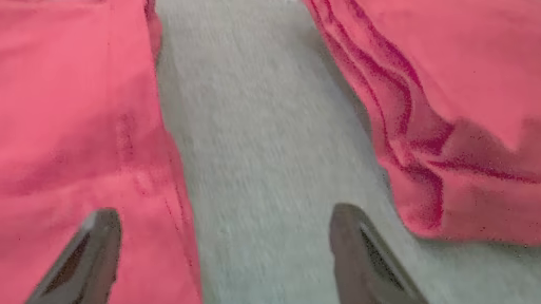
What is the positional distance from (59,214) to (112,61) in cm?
6.1

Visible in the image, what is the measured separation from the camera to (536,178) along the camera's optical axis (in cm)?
17.5

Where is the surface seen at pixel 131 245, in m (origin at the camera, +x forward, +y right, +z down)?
(0.144, -0.040, 0.027)

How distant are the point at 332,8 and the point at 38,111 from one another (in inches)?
4.68

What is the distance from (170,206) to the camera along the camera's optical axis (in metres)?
0.15

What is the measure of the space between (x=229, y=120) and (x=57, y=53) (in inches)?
2.72

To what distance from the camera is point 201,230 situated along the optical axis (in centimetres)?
15.8

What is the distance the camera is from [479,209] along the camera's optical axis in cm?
17.0

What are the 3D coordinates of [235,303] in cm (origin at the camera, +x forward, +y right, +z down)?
(14.4, -1.0, 4.3)

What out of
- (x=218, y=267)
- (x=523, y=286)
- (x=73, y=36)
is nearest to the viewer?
(x=218, y=267)

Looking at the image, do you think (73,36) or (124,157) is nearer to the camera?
(124,157)

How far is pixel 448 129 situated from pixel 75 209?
0.391 feet

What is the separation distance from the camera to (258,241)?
0.16 m

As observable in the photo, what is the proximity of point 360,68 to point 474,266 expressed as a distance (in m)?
0.08

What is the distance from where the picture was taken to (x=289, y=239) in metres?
0.16

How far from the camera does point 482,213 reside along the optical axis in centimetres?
17.1

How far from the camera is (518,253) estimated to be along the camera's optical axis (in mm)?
181

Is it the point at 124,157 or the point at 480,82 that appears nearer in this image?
the point at 124,157

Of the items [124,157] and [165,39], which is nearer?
[124,157]

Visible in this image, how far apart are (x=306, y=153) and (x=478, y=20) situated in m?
0.08

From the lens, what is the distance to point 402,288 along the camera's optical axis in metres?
0.09

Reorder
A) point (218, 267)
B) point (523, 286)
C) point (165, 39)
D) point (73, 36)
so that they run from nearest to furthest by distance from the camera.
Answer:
point (218, 267) → point (523, 286) → point (73, 36) → point (165, 39)

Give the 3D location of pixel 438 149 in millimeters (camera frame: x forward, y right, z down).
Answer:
(178, 55, -1)
